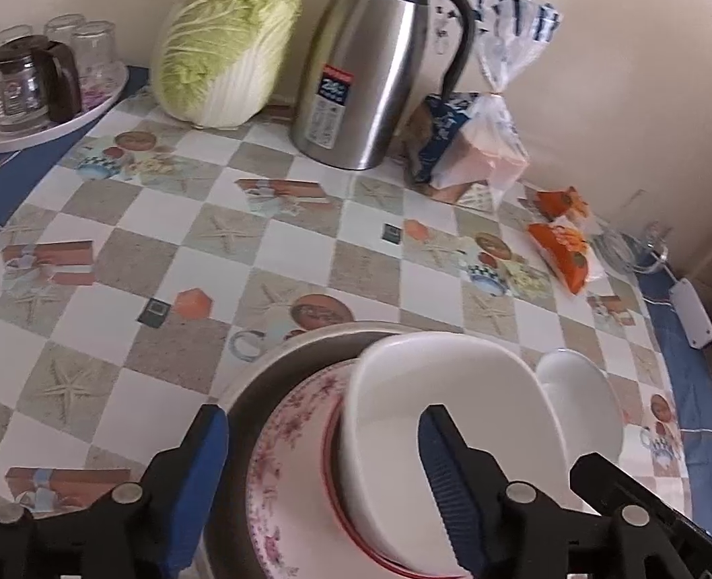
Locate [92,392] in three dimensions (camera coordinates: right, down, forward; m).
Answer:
(-0.181, 0.070, 0.237)

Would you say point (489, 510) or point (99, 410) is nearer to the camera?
point (489, 510)

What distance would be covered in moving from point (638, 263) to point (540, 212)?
0.607 ft

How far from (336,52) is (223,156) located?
0.559 ft

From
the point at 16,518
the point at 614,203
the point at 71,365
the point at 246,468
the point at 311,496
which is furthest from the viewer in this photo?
the point at 614,203

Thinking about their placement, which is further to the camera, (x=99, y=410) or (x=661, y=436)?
(x=661, y=436)

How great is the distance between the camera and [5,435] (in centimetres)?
19.2

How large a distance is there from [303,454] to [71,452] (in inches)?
6.12

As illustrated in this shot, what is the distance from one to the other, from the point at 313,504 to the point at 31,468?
18.8 centimetres

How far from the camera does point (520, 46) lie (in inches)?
14.18

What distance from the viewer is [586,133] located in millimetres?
543

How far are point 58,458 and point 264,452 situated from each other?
0.146 m

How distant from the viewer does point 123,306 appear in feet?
0.933

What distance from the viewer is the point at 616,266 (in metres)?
0.561

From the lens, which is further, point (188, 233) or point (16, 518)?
point (188, 233)

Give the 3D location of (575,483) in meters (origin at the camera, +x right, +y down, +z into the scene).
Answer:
(0.097, 0.081, 0.146)

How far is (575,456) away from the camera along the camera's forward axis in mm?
304

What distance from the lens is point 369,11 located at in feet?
1.158

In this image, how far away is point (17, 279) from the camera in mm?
261

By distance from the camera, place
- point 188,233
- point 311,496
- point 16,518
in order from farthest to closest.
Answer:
point 188,233
point 311,496
point 16,518

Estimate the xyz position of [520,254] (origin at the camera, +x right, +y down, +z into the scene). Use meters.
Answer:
(0.206, -0.044, 0.486)

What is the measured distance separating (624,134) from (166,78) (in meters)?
0.651

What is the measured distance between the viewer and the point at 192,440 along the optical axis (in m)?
0.098
